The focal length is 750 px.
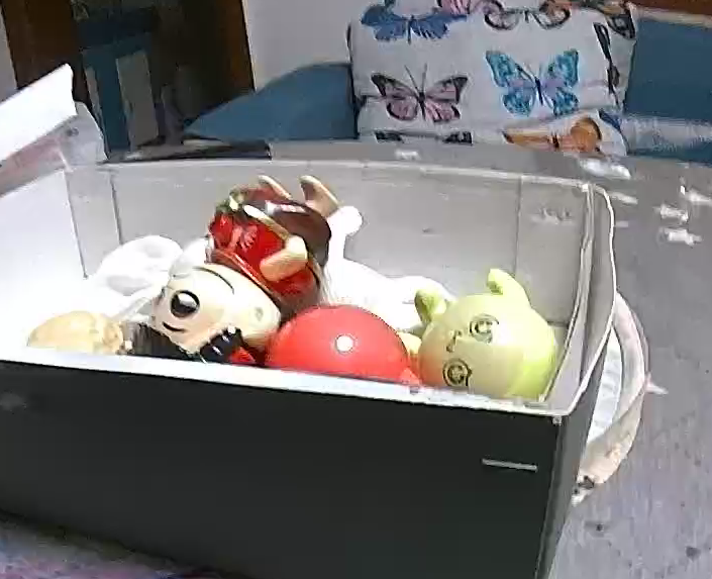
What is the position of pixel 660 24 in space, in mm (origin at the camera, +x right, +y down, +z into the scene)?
(812, -724, 1782)

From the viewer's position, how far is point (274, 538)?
192mm

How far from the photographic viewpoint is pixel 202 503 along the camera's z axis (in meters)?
0.195

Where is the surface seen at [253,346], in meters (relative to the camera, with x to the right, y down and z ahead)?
(-0.034, 0.019, 0.245)

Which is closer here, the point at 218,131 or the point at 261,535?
the point at 261,535

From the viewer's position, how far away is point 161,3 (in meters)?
3.931

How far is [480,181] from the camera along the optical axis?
337 millimetres

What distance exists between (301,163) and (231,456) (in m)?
0.206

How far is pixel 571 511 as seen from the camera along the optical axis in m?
0.238

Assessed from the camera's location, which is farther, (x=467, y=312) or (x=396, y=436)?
(x=467, y=312)

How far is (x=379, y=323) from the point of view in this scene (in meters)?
0.239

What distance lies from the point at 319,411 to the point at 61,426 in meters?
0.083

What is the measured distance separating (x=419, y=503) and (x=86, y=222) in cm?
30.2

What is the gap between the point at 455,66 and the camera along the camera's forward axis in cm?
171.0

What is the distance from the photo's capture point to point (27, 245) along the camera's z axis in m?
0.374

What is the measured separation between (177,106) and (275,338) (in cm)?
393.2

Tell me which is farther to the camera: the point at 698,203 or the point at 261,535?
the point at 698,203

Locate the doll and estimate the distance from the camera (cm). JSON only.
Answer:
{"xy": [221, 309], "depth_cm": 24.4}
